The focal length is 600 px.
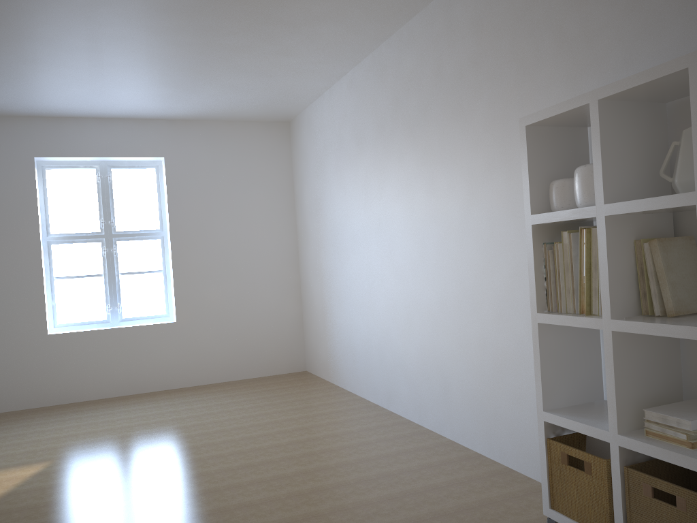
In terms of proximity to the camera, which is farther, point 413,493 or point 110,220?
point 110,220

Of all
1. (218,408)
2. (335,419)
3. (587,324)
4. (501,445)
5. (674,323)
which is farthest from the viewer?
(218,408)

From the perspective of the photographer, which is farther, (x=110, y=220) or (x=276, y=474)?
(x=110, y=220)

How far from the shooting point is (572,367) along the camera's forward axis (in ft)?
8.45

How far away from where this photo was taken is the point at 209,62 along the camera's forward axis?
4.62m

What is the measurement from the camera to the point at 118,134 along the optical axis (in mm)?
6083

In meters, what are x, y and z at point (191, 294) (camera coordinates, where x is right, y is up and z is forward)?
(-1.65, -0.25, 6.33)

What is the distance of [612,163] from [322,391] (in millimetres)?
3980

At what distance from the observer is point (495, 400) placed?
3441mm

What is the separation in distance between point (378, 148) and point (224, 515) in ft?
9.34

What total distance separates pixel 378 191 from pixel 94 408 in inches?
131

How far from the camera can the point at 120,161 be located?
628 centimetres

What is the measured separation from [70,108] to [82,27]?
2.01 meters

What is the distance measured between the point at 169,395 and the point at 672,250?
4.98 metres

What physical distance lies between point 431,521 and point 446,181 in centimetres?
200

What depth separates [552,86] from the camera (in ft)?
9.30

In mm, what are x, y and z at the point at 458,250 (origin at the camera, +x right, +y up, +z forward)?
(672, 123, 3689)

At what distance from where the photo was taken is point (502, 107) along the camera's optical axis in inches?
126

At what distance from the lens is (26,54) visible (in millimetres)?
4197

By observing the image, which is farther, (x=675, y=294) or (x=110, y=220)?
(x=110, y=220)

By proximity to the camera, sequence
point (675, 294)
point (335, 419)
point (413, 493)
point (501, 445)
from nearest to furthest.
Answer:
point (675, 294)
point (413, 493)
point (501, 445)
point (335, 419)

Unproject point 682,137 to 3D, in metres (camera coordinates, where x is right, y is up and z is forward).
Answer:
(1.12, 0.44, 2.02)

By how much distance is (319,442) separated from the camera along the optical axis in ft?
13.3
